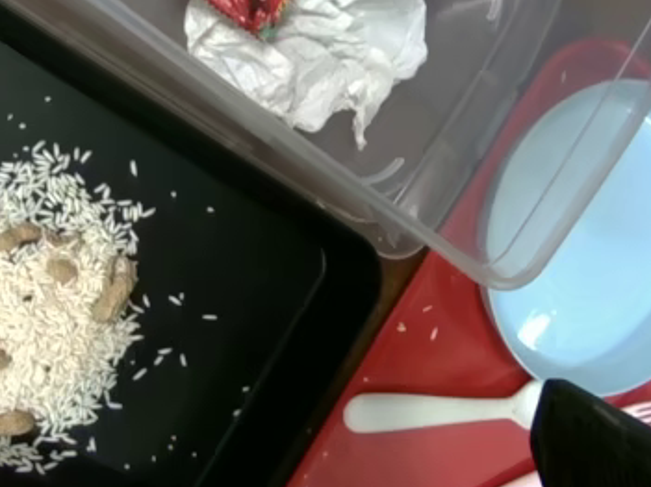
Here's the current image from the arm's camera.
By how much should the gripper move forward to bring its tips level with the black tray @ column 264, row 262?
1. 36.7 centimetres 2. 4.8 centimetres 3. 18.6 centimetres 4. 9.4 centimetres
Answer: 3. 18.6 centimetres
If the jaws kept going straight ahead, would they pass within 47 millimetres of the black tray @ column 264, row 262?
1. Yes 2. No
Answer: 2. No
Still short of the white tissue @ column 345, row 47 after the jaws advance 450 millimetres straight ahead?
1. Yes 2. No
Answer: 2. No
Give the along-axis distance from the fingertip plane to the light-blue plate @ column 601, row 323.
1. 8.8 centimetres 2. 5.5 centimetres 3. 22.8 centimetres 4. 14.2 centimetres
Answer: 3. 22.8 centimetres
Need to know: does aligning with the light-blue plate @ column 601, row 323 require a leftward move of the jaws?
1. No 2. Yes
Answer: 1. No
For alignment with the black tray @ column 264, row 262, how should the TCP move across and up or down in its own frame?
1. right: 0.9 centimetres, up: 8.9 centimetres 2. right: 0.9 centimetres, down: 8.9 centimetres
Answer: 2. right: 0.9 centimetres, down: 8.9 centimetres
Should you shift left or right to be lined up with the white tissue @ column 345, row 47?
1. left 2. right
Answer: 2. right
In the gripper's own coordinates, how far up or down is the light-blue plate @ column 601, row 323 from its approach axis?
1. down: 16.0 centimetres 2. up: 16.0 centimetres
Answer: 1. down: 16.0 centimetres
